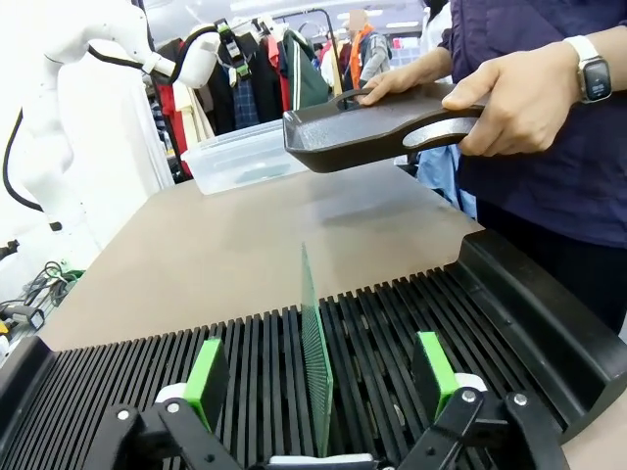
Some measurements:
> Pixel 317,437 is how far from the camera?
Options: 171 mm | 344 mm
171 mm
> So how far away from us is pixel 178,211 in this picture?
Options: 704 mm | 2153 mm | 1231 mm | 402 mm
704 mm
> Which has more distance from the camera: pixel 554,39 or pixel 151,263?
Options: pixel 554,39 | pixel 151,263
pixel 151,263
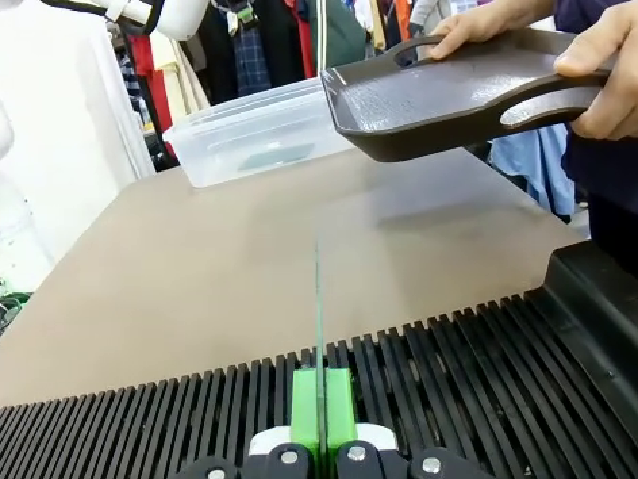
> Pixel 85,19 is how far from the camera?
Options: 1797 mm | 2776 mm
1797 mm
> So how far away from us is pixel 567,475 in this picture?
Options: 90 mm | 169 mm | 594 mm | 317 mm
169 mm
> Which has more distance from the camera: pixel 64,426 or pixel 179,315?
Options: pixel 64,426 | pixel 179,315
pixel 179,315
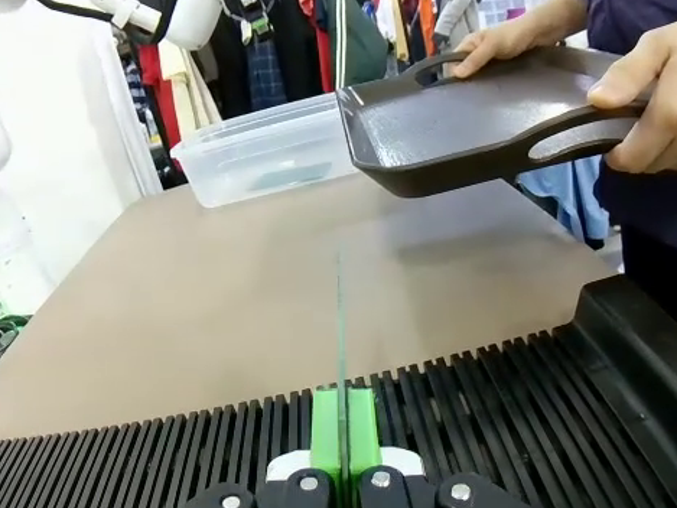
> The board near 341,335 is how far from the camera?
Options: 370 mm | 773 mm
370 mm
> So how far away from us is pixel 273,241 in this picture?
Options: 587 mm | 308 mm | 161 mm | 85 mm
587 mm
> Which has more distance from the camera: pixel 15,315 or pixel 332,71?
Options: pixel 332,71 | pixel 15,315
pixel 332,71
